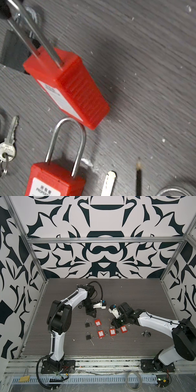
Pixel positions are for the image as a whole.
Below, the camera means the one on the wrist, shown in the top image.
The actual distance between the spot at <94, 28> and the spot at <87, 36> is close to 0.8 cm.
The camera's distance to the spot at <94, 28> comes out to 18.6 cm.
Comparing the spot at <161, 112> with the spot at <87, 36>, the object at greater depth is the spot at <87, 36>.
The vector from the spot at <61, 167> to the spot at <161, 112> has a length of 8.9 cm.
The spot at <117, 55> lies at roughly 17.2 cm from the camera.
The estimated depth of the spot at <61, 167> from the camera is 17.9 cm.
